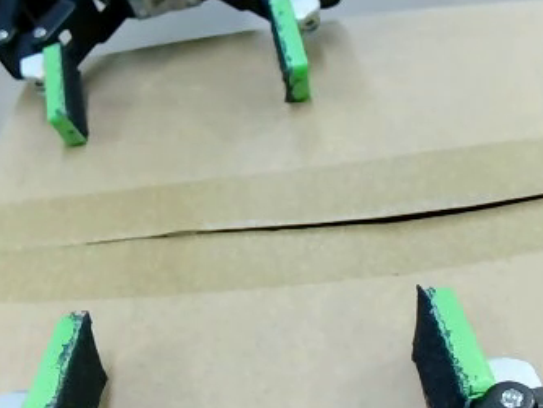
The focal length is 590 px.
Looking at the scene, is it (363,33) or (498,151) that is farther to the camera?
(363,33)

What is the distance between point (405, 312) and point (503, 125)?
8.9 centimetres

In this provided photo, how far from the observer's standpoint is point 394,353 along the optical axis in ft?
0.473

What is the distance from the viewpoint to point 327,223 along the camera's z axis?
0.184 metres

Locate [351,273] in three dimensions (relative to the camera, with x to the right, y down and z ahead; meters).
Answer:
(0.024, 0.020, 0.170)

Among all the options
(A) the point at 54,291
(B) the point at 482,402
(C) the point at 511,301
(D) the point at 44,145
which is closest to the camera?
(B) the point at 482,402

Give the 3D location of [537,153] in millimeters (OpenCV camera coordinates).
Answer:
(93, -17, 192)

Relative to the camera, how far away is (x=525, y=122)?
0.202m

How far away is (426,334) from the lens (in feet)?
0.423

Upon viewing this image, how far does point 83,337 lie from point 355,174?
4.17 inches

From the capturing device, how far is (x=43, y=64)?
0.217 m

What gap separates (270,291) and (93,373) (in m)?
0.058

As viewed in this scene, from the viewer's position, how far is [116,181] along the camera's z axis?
0.679ft

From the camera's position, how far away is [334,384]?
140 mm

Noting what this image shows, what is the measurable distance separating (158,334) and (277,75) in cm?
12.1

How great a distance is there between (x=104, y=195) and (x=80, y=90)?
5.5 centimetres

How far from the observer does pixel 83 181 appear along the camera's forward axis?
0.209 m

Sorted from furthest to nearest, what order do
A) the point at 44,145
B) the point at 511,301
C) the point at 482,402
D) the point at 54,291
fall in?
the point at 44,145
the point at 54,291
the point at 511,301
the point at 482,402

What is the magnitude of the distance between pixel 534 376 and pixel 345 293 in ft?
0.231

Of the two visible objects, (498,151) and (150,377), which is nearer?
(150,377)

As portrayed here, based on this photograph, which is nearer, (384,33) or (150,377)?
(150,377)

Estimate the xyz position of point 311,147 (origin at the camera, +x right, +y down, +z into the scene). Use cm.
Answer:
(1.4, -2.0, 20.7)

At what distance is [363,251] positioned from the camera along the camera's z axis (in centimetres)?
17.5
